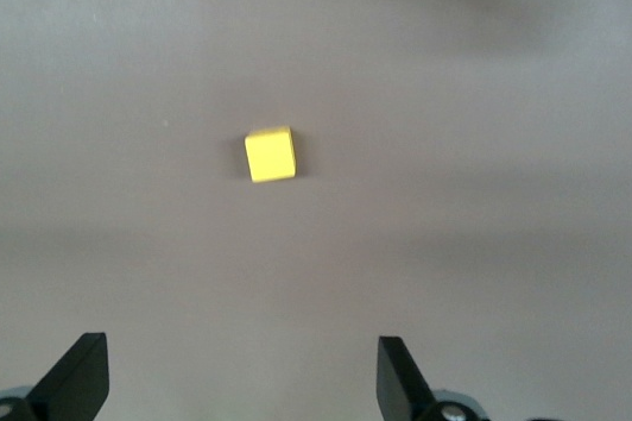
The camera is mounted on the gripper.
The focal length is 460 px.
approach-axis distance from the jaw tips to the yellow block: 35.8 centimeters.
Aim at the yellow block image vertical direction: Up.
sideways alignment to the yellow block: Right: 0.4 centimeters.
